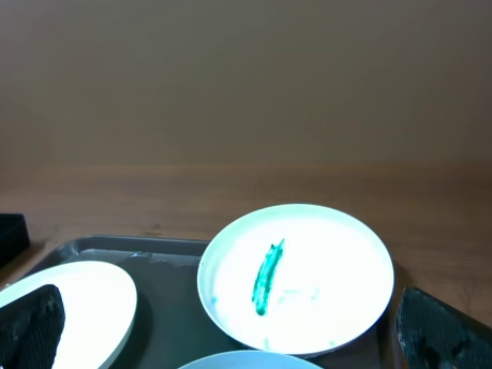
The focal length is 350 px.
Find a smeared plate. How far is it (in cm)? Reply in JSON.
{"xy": [332, 282], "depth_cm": 33.3}
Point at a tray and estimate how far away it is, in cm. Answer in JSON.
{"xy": [175, 337], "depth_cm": 31.5}
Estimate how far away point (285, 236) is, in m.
0.388
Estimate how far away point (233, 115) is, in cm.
62.5
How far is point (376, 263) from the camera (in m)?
0.329
